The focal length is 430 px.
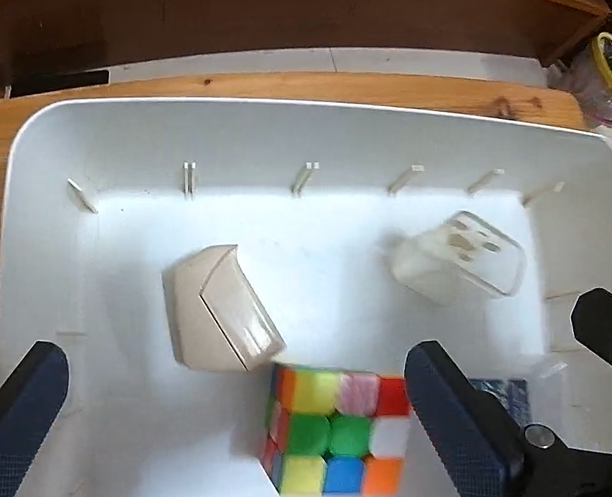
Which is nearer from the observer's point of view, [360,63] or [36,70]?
[36,70]

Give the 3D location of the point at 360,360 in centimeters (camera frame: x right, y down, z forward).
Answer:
(3.0, 6.0, 22.8)

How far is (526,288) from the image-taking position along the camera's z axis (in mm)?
268

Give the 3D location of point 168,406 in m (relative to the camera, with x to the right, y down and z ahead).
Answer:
(-0.066, 0.080, 0.197)

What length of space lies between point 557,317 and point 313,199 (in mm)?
186

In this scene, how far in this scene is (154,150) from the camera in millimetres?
173

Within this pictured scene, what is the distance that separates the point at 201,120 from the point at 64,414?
14.1 centimetres

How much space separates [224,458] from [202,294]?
0.287 feet

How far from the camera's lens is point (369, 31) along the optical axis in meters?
0.972

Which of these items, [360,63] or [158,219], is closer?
[158,219]

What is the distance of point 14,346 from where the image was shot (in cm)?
11.7

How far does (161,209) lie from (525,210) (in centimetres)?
23.9

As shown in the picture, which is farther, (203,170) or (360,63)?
(360,63)

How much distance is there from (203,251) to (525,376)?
0.560 ft

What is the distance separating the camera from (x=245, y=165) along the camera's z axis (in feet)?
0.650

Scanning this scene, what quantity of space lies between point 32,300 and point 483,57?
54.67 inches

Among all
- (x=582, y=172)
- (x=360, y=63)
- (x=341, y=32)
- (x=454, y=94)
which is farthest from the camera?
(x=360, y=63)

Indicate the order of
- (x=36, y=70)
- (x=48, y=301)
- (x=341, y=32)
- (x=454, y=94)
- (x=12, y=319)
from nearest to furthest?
(x=12, y=319) → (x=48, y=301) → (x=454, y=94) → (x=36, y=70) → (x=341, y=32)

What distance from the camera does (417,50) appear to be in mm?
1112

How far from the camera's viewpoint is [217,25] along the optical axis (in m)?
0.827

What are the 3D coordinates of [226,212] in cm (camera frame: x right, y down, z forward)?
(-4.2, -1.9, 22.4)

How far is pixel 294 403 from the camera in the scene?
16.2 centimetres

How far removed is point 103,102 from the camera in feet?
0.438
